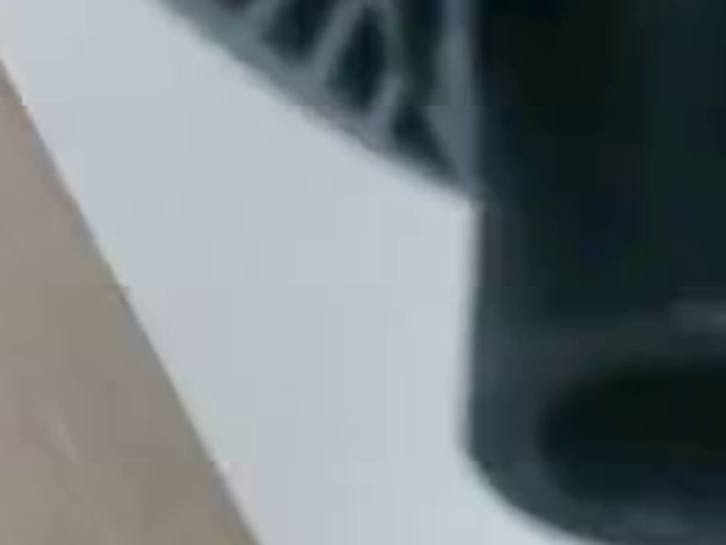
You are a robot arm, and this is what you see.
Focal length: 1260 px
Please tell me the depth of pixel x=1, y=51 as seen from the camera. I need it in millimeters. Around 312 mm
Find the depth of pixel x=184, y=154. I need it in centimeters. Around 32.0 cm
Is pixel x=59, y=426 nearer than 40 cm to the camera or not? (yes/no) Yes
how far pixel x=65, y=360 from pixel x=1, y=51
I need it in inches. Around 2.9 in
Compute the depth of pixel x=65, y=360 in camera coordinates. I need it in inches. Around 12.2 in
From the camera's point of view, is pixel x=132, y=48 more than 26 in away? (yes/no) No
